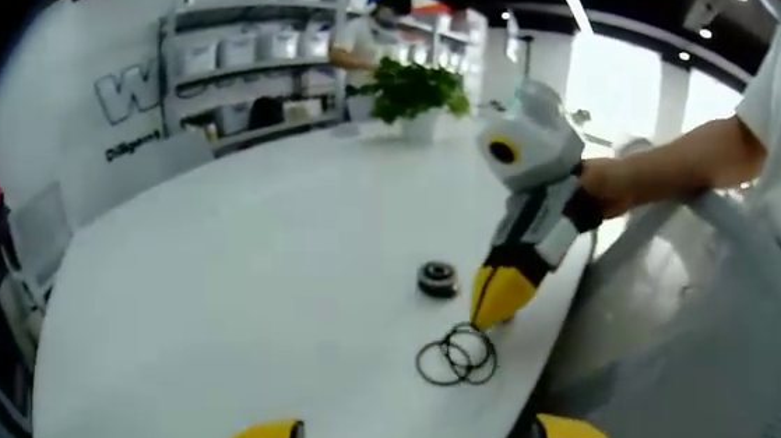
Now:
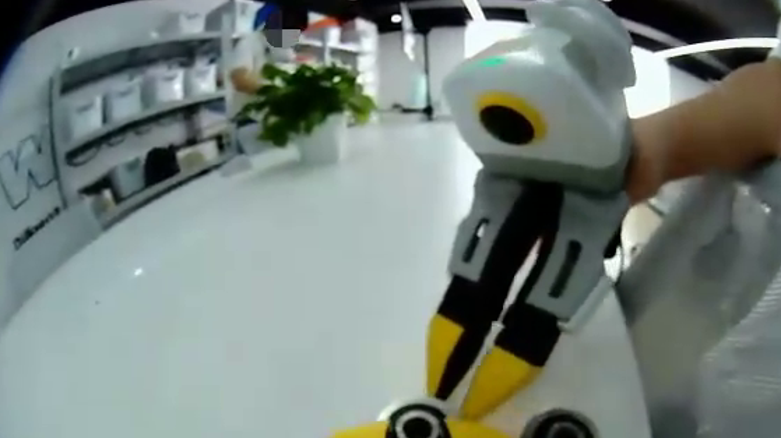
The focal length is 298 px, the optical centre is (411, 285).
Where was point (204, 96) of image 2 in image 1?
[316, 60]
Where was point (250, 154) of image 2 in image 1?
[357, 122]
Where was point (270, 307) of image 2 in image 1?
[375, 223]
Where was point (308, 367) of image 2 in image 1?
[392, 249]
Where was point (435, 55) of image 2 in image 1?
[538, 59]
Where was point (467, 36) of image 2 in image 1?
[574, 46]
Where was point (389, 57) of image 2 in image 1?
[496, 51]
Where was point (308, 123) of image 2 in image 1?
[413, 110]
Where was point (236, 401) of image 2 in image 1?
[349, 256]
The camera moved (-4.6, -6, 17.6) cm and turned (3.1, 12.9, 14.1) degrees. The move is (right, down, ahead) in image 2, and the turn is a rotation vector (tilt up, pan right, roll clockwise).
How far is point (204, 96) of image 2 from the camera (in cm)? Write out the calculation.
In image 1: (316, 60)
Lens distortion: too large to triangulate
Depth by eye ~ 143.8 cm
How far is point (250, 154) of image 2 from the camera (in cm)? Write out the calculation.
In image 1: (357, 122)
Lens distortion: too large to triangulate
Depth by eye ~ 106.9 cm
